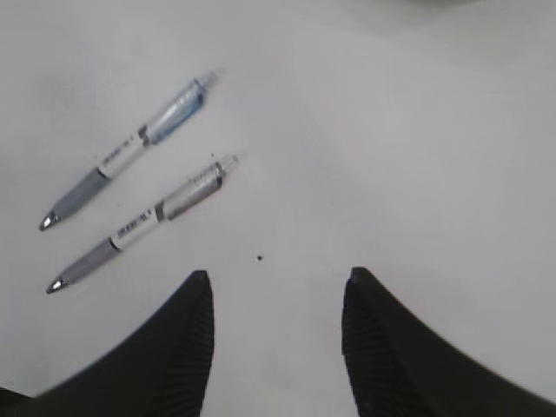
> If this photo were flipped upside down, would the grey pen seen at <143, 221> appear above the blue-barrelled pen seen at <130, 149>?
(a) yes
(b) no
a
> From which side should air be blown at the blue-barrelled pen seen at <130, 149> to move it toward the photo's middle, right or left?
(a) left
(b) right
a
